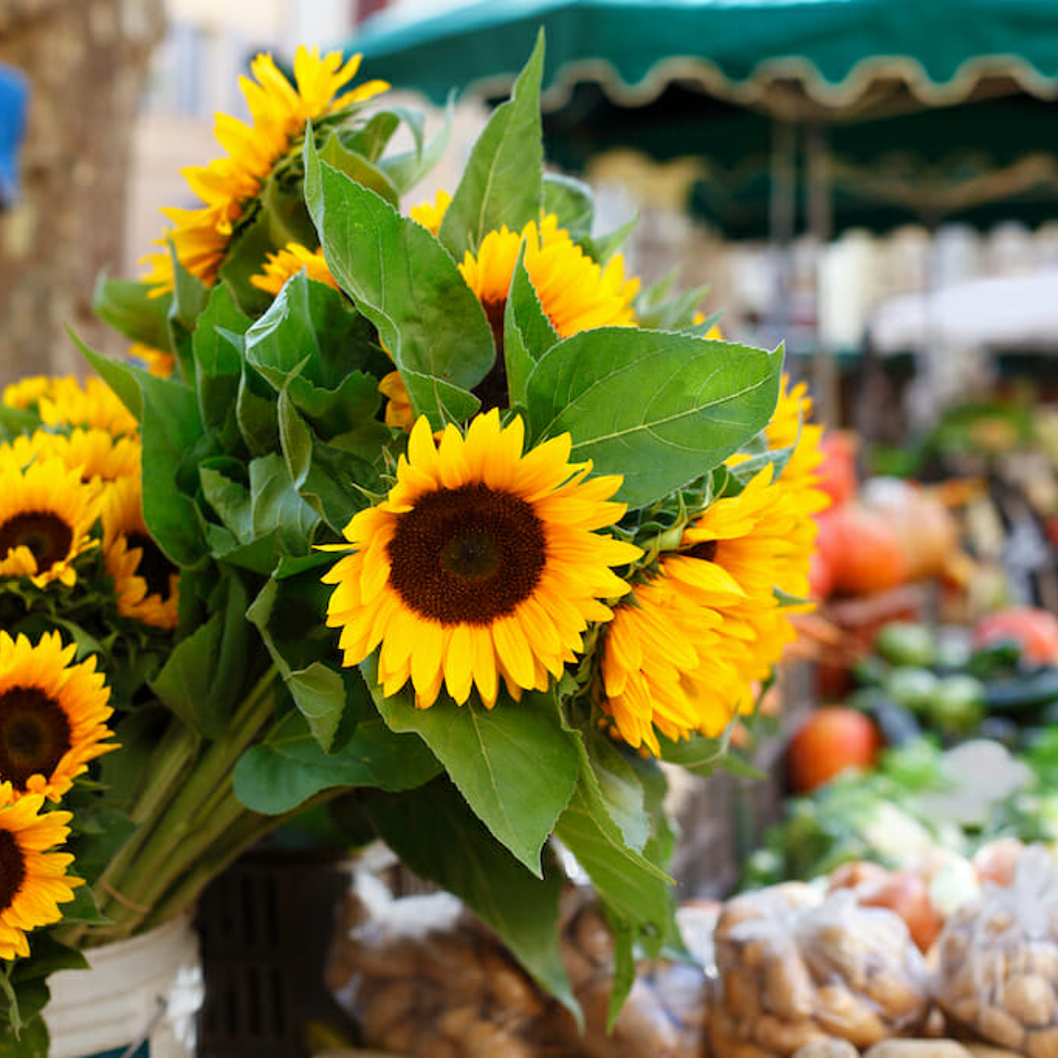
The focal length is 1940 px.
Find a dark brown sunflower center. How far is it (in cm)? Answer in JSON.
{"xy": [468, 555], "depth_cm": 89.9}
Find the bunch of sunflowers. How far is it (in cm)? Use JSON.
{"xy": [454, 505], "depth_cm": 89.7}
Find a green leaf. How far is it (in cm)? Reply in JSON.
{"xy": [403, 290], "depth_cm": 94.8}
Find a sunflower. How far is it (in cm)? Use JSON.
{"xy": [477, 566], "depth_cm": 90.0}
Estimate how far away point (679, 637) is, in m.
0.920
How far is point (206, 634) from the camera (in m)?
1.021
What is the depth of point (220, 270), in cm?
108.9
